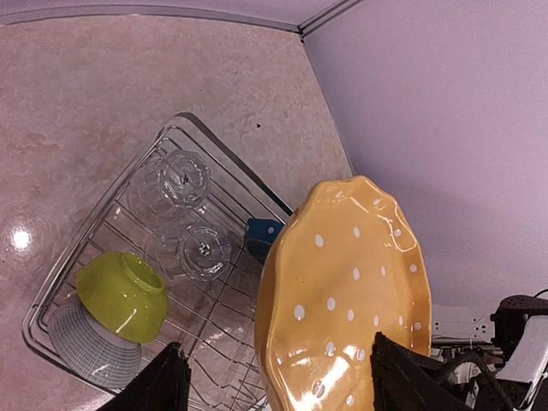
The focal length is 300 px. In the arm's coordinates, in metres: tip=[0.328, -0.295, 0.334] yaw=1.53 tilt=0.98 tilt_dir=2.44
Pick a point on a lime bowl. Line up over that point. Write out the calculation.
Lime bowl: at (123, 295)
Spot straight below the gripper: (123, 308)
Gap right in the image ≈ 0.001 m
Gap up in the image ≈ 0.012 m
Image right, in the arm's axes = (cos(yaw), sin(yaw)) = (cos(1.53), sin(1.53)) = (0.041, 0.999)
Image up, in the arm's axes = (-sin(yaw), cos(yaw)) = (-0.999, 0.041)
Move = gap right × image right + gap up × image up = 0.001 × (0.041, 0.999) + 0.012 × (-0.999, 0.041) = (-0.012, 0.001) m
New position = tip + move = (0.328, -0.295) + (-0.012, 0.001) = (0.316, -0.294) m
Length of the move = √((-0.012)² + 0.001²) = 0.012 m
Lined up before the move (within 0.02 m)? 0.012 < 0.02, so yes
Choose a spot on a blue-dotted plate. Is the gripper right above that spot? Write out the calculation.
Blue-dotted plate: at (264, 233)
Spot straight below the gripper: (123, 308)
Gap right in the image ≈ 0.166 m
Gap up in the image ≈ 0.090 m
Image right, in the arm's axes = (cos(yaw), sin(yaw)) = (cos(1.53), sin(1.53)) = (0.041, 0.999)
Image up, in the arm's axes = (-sin(yaw), cos(yaw)) = (-0.999, 0.041)
Move = gap right × image right + gap up × image up = 0.166 × (0.041, 0.999) + 0.090 × (-0.999, 0.041) = (-0.083, 0.170) m
New position = tip + move = (0.328, -0.295) + (-0.083, 0.170) = (0.245, -0.125) m
Length of the move = √((-0.083)² + 0.170²) = 0.189 m
Lined up (within 0.02 m)? 0.189 ≥ 0.02, so no
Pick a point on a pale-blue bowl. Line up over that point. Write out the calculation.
Pale-blue bowl: at (86, 343)
Spot straight below the gripper: (123, 308)
Gap right in the image ≈ -0.038 m
Gap up in the image ≈ -0.035 m
Image right, in the arm's axes = (cos(yaw), sin(yaw)) = (cos(1.53), sin(1.53)) = (0.041, 0.999)
Image up, in the arm's axes = (-sin(yaw), cos(yaw)) = (-0.999, 0.041)
Move = gap right × image right + gap up × image up = -0.038 × (0.041, 0.999) + (-0.035) × (-0.999, 0.041) = (0.033, -0.039) m
New position = tip + move = (0.328, -0.295) + (0.033, -0.039) = (0.361, -0.334) m
Length of the move = √(0.033² + (-0.039)²) = 0.051 m
Lined up before the move (within 0.02 m)? 0.051 ≥ 0.02, so no
